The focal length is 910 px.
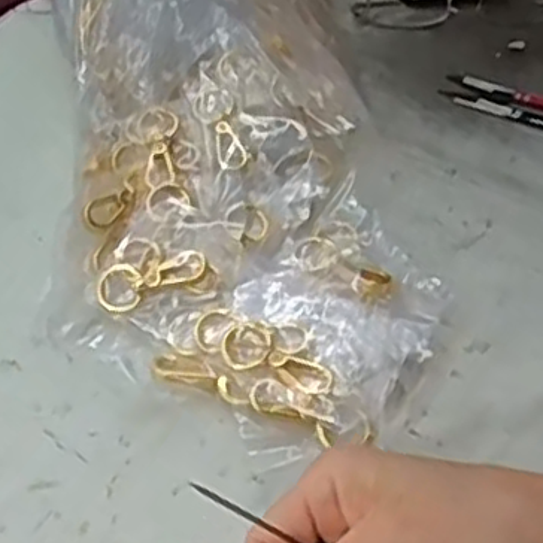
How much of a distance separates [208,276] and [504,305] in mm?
135

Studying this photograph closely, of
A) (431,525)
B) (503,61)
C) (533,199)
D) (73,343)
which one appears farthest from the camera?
(503,61)

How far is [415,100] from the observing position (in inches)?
20.01

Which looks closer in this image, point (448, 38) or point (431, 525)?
point (431, 525)

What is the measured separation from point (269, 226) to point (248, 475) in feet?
0.414

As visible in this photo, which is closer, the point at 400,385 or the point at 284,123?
the point at 400,385

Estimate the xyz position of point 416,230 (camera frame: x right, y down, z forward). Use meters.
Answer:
(0.070, -0.020, 0.445)

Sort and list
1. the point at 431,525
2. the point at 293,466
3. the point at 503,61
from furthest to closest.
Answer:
the point at 503,61
the point at 293,466
the point at 431,525

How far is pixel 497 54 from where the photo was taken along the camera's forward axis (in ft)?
1.750

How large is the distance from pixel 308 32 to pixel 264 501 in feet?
0.769

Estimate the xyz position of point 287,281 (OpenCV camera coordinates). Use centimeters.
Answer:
(0.7, 0.4, 41.0)

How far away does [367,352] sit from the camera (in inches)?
15.07

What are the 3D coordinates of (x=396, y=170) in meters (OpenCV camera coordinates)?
(0.064, -0.052, 0.467)

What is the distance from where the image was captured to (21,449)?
382mm

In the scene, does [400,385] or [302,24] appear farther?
[302,24]

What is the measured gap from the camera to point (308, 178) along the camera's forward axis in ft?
1.465

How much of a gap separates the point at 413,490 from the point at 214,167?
0.692 feet

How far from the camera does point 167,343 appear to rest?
40.5 cm

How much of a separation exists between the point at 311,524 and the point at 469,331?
14.2cm

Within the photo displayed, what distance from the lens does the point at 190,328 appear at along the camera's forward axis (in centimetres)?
40.5

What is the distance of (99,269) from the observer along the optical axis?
0.420m

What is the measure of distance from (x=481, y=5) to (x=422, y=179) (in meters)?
0.154

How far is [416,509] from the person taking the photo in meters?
0.281
